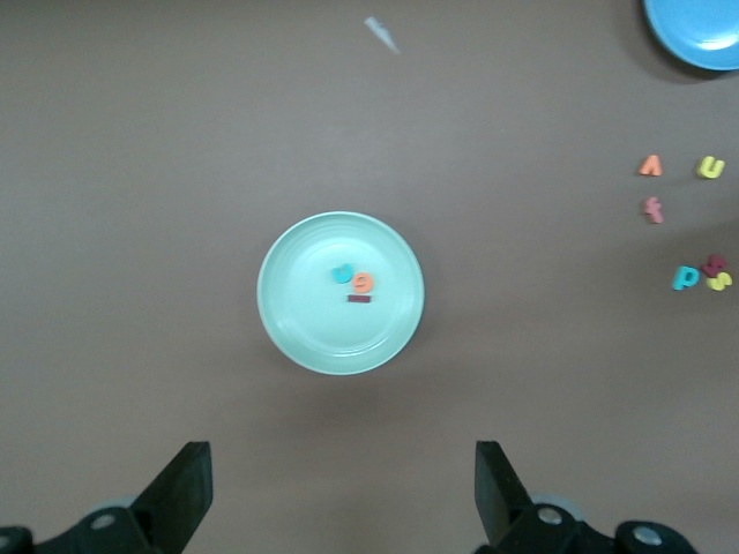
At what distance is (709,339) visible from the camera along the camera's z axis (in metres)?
0.58

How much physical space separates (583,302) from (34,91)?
715 millimetres

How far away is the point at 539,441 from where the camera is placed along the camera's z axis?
58.9cm

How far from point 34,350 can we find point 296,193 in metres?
0.39

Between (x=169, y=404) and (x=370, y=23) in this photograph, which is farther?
(x=169, y=404)

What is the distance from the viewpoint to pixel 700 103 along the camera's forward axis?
0.55 metres

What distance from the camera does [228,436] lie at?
57.7cm

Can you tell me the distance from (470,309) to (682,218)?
0.959 ft

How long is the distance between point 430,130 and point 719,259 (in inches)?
15.83

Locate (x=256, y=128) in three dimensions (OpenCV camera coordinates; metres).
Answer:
(-0.139, -0.184, 0.534)

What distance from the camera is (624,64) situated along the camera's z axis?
1.764 ft

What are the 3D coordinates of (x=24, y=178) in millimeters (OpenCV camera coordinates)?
(-419, -125, 534)

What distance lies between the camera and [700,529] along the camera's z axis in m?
0.61

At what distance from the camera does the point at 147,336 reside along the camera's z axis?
559mm

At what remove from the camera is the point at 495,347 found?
22.56 inches

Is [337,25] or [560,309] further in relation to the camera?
[560,309]

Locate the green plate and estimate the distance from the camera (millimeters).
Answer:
[301, 334], 554 millimeters
